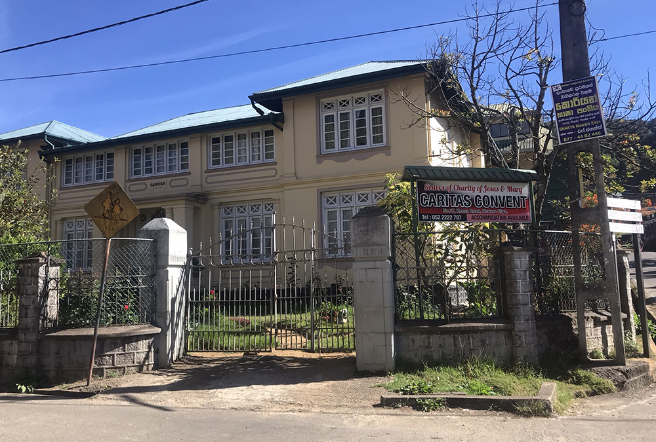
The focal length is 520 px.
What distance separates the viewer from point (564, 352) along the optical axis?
26.2ft

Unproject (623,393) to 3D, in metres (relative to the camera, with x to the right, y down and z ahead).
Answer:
(4.06, 2.37, 7.21)

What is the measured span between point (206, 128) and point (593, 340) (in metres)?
14.1

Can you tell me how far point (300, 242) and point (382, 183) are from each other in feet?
10.6

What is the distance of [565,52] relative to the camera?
818cm

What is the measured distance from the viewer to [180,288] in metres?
9.16

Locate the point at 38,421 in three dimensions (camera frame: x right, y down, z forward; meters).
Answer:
(-3.45, 2.39, 6.25)

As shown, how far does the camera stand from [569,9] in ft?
26.9

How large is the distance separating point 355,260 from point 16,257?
598cm

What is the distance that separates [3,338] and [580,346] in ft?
29.6

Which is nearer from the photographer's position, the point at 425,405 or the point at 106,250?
the point at 425,405

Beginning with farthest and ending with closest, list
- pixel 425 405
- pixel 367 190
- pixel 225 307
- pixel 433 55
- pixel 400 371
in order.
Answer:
pixel 367 190, pixel 433 55, pixel 225 307, pixel 400 371, pixel 425 405

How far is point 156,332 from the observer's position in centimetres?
857

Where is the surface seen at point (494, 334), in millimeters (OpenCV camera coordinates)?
(2430, 1652, 7633)

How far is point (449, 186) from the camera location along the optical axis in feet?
27.1

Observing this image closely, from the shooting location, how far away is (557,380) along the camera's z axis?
23.8ft

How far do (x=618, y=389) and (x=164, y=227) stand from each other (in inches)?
289

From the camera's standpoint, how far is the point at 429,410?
20.7ft

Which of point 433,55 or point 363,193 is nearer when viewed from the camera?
point 433,55

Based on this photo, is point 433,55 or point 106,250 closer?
point 106,250

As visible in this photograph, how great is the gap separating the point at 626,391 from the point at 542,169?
4579 millimetres

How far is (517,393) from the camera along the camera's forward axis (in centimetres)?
653

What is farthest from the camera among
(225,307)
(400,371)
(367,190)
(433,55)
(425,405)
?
(367,190)
